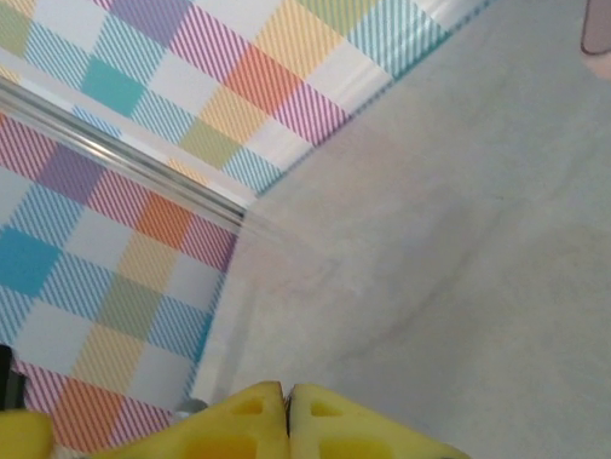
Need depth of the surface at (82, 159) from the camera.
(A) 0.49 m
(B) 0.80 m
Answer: B
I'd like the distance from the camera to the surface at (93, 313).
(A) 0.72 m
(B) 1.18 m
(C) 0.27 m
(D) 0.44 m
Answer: A
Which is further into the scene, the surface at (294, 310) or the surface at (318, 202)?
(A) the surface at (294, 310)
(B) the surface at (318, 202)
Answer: B
